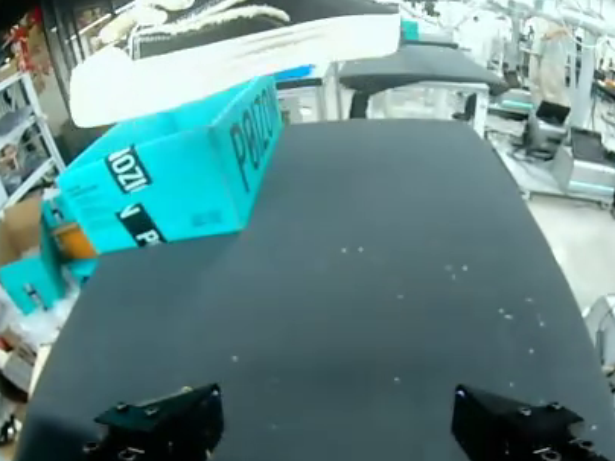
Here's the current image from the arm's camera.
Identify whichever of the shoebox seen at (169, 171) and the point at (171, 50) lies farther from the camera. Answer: the shoebox seen at (169, 171)
